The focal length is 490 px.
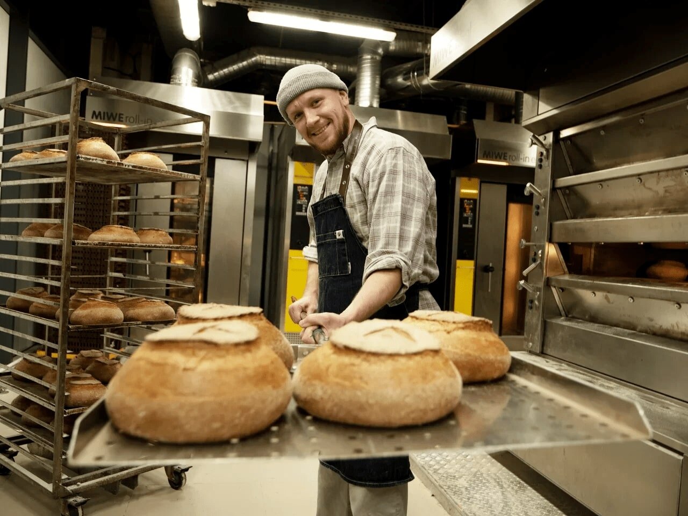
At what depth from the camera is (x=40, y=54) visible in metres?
4.19

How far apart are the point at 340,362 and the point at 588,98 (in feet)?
5.61

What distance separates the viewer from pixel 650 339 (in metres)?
1.76

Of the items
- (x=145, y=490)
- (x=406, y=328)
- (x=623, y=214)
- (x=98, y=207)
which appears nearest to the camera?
(x=406, y=328)

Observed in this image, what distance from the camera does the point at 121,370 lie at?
2.33 feet

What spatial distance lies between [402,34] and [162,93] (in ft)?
7.92

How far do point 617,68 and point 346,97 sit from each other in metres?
1.03

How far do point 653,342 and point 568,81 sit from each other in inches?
43.5

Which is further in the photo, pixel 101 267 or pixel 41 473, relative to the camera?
pixel 101 267

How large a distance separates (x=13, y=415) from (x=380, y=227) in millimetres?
2287

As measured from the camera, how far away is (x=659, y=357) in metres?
1.66

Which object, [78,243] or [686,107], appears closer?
[686,107]

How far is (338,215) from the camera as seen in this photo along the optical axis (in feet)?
5.17

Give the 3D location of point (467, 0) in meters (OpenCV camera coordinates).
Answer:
(0.52, -1.08, 2.07)

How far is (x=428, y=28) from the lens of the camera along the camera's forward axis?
438cm

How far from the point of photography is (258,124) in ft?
14.1

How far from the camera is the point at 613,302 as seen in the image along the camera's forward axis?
78.7 inches

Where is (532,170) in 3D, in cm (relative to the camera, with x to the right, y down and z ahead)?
(193, -90, 503)

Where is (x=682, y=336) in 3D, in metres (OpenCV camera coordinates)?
(1.16, 0.27, 1.68)

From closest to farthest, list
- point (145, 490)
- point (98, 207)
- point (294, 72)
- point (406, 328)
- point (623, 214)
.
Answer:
point (406, 328)
point (294, 72)
point (623, 214)
point (145, 490)
point (98, 207)

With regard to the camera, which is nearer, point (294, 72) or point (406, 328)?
point (406, 328)

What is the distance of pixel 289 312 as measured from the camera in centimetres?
151

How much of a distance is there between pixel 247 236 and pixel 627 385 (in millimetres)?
3449
